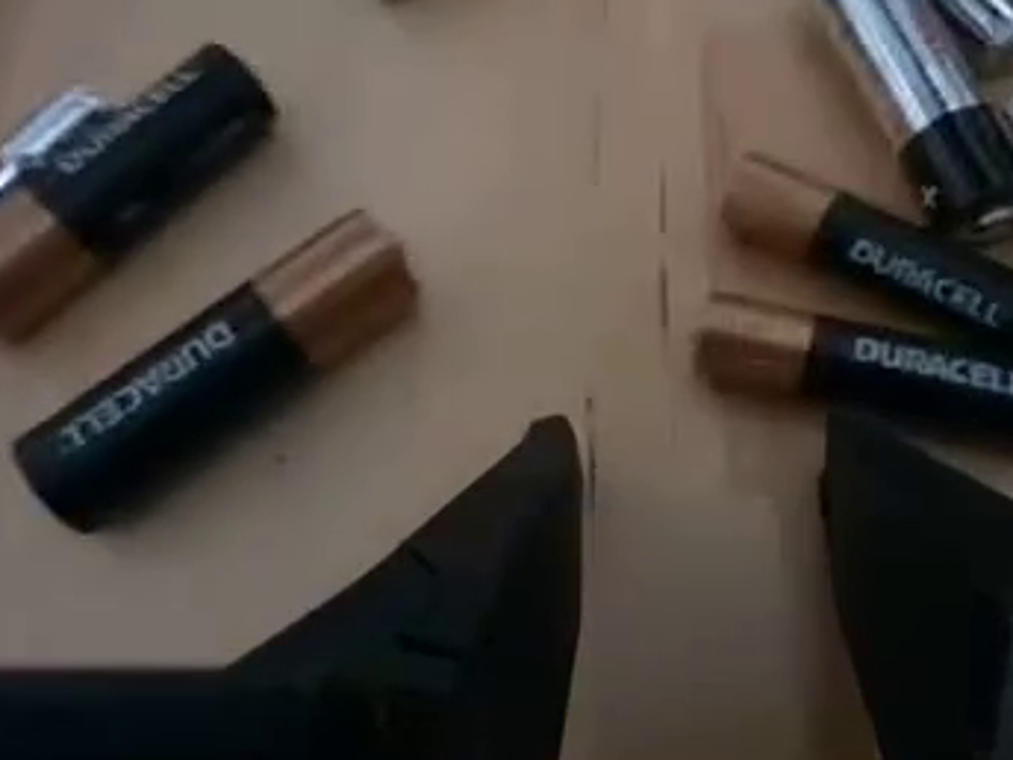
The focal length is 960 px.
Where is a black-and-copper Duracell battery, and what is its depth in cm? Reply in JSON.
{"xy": [104, 455], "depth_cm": 10.6}
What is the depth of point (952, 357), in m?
0.11
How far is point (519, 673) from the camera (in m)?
0.07
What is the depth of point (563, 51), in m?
0.14
